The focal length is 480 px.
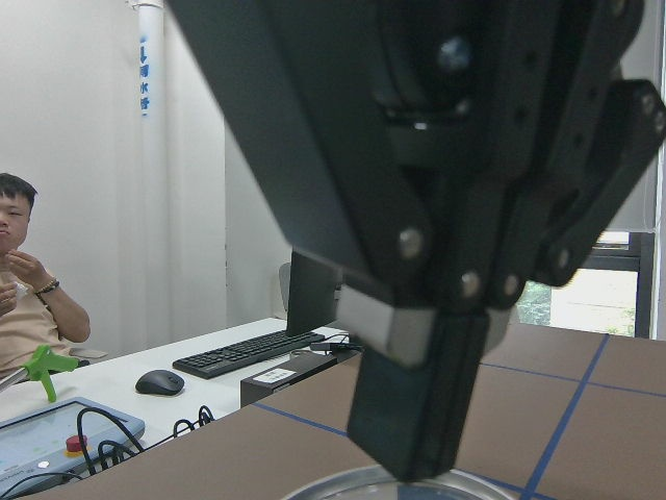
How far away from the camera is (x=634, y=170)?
0.143m

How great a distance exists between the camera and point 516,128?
0.101 meters

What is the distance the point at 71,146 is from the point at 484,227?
105.74 inches

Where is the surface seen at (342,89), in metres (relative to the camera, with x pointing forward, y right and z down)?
(0.085, 0.002, -0.029)

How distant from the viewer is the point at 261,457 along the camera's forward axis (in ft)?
1.869

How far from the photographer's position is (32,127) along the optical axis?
224.3 cm

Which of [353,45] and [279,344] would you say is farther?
[279,344]

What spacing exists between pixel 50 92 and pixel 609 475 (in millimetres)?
2624

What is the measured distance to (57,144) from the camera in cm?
233.7

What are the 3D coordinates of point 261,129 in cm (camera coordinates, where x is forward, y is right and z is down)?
(9.2, -1.4, -2.3)

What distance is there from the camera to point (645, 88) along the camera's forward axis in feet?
0.457

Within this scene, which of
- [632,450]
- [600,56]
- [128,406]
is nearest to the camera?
[600,56]

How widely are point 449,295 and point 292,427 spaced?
1.916 ft

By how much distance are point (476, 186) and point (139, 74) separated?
2.732m

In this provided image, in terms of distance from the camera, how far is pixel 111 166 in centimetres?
256.7

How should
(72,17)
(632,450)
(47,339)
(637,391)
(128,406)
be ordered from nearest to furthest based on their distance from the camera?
(632,450) < (637,391) < (128,406) < (47,339) < (72,17)

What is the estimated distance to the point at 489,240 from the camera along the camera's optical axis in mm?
118

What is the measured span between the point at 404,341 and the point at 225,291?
2350 millimetres

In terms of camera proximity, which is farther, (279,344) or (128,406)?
(279,344)

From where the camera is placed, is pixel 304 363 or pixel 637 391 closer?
pixel 637 391

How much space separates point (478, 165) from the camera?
10.3 centimetres

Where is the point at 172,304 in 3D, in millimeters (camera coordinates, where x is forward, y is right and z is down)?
(2576, -858, 280)

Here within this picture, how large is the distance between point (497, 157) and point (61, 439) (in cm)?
87.8
